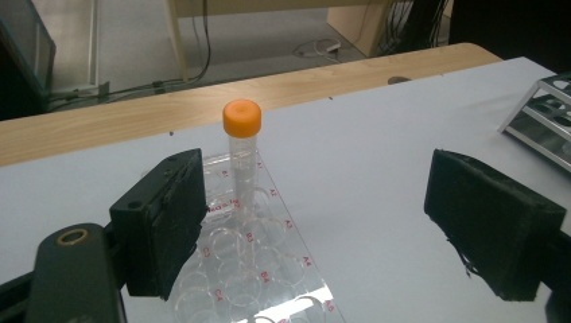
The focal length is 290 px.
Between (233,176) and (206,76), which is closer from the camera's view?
(233,176)

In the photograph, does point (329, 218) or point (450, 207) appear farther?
point (329, 218)

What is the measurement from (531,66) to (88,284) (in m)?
0.651

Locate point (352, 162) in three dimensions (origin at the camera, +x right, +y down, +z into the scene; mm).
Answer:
(70, 1, 306)

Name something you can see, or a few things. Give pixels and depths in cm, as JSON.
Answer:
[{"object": "cap", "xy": [241, 117], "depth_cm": 15.3}]

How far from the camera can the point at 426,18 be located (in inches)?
51.50

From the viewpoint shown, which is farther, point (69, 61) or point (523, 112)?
point (69, 61)

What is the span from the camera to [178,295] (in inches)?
5.58

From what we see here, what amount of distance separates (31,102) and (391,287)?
1443 millimetres

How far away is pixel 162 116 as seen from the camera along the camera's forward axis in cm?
36.2

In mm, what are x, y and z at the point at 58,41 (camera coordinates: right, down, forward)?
(-1354, -721, 1733)

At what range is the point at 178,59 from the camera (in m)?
1.501

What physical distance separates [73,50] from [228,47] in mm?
886

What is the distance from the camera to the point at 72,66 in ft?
5.140

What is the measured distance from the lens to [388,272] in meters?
0.229

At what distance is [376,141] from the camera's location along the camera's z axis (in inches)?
13.02

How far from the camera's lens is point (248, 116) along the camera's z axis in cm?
15.5

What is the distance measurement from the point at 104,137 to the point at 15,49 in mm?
1101
